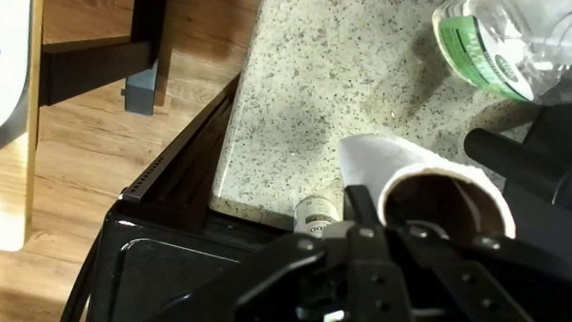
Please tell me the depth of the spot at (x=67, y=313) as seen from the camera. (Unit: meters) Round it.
0.6
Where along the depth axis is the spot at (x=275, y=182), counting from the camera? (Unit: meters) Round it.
0.5
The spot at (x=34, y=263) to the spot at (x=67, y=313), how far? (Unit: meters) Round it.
1.1
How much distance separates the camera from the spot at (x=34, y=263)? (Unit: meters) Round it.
1.5
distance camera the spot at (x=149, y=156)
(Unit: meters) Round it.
1.4
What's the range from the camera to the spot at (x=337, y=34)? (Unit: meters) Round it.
0.5
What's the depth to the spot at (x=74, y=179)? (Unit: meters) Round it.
1.4
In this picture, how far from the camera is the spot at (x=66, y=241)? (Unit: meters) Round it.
1.5
